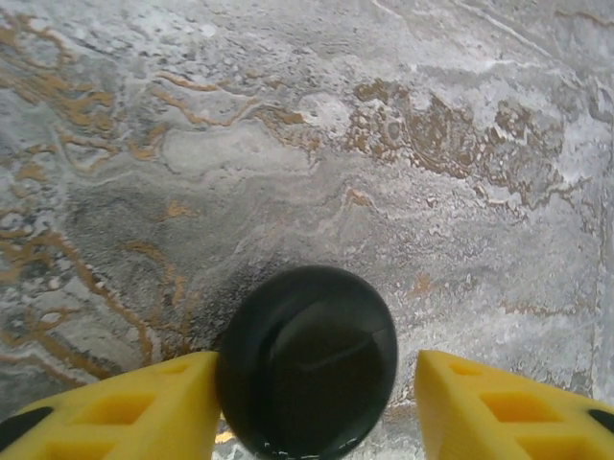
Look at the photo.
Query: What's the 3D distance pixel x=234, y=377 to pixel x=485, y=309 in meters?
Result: 0.108
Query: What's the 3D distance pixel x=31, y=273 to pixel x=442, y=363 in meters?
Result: 0.088
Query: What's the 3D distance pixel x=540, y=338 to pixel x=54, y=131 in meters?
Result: 0.189
